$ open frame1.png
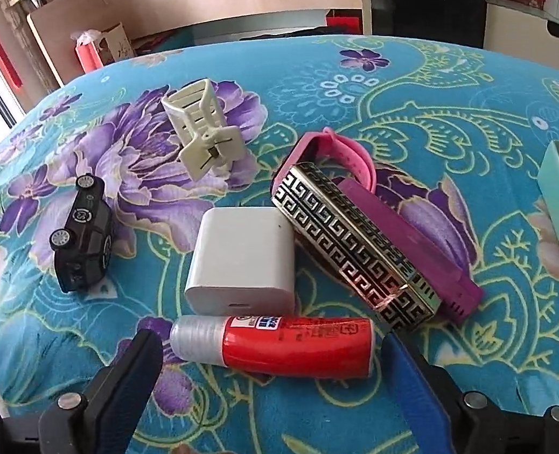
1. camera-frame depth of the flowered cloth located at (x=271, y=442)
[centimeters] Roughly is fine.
10 cm
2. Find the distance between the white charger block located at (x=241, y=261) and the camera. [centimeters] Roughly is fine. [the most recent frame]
12 cm
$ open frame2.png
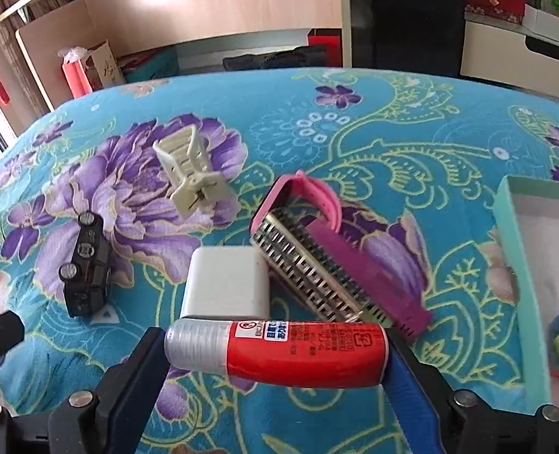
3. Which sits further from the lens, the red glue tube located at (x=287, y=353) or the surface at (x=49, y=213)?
the surface at (x=49, y=213)
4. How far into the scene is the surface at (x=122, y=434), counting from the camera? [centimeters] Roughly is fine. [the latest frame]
6 cm
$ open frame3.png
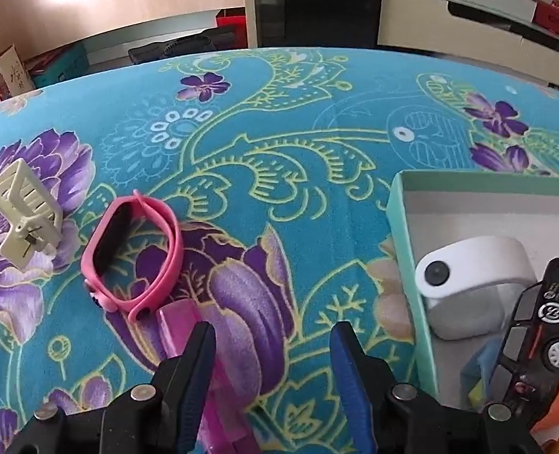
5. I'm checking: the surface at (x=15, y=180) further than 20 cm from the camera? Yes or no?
no
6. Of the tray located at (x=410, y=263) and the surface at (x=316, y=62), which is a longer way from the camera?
the surface at (x=316, y=62)
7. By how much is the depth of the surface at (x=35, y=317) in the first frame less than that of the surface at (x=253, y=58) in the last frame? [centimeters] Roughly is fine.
12 cm
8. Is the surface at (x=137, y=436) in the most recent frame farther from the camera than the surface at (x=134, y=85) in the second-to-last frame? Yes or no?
no
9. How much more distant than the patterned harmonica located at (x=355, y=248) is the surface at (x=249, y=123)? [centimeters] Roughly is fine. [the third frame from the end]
10 cm
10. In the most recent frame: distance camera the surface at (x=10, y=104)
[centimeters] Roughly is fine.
29 cm
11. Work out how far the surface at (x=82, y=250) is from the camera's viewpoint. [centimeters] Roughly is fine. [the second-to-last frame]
17 cm
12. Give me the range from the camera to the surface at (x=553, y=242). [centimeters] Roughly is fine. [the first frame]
13 cm
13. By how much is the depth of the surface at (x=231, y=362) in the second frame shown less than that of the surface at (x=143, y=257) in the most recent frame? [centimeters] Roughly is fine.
6 cm
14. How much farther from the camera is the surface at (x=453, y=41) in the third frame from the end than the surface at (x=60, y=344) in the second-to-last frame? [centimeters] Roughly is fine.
75 cm
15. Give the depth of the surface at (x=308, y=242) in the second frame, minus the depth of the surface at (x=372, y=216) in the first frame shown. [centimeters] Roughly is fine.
2 cm
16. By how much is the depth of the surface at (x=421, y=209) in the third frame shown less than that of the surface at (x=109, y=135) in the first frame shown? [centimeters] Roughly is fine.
9 cm
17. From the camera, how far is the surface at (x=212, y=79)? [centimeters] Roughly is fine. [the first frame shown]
28 cm
